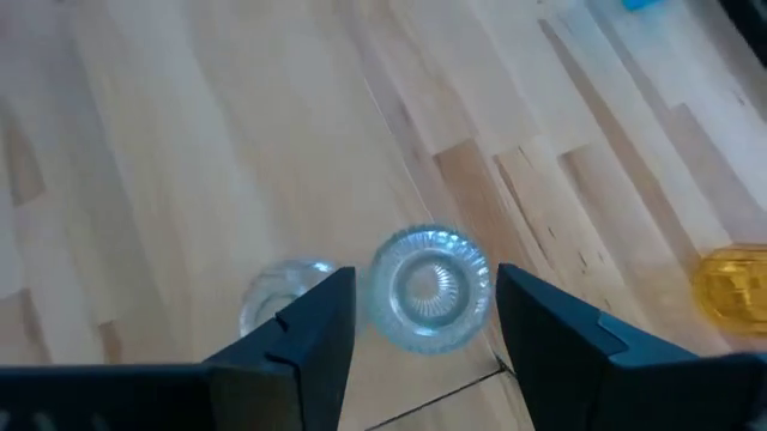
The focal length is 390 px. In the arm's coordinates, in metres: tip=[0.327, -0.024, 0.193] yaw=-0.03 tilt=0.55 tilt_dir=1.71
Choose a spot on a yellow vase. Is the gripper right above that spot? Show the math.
Yellow vase: at (731, 275)
Where the gripper would land: (430, 286)
Gap right in the image ≈ 0.212 m
Gap up in the image ≈ 0.007 m
Image right, in the arm's axes = (cos(yaw), sin(yaw)) = (cos(-0.03), sin(-0.03)) = (1.000, -0.030)
Image up, in the arm's axes = (-sin(yaw), cos(yaw)) = (0.030, 1.000)
Move = gap right × image right + gap up × image up = 0.212 × (1.000, -0.030) + 0.007 × (0.030, 1.000) = (0.212, 0.001) m
Goal = tip + move = (0.327, -0.024) + (0.212, 0.001) = (0.539, -0.023) m
Length of the move = √(0.212² + 0.001²) = 0.212 m
Lined up (within 0.02 m)? 0.212 ≥ 0.02, so no
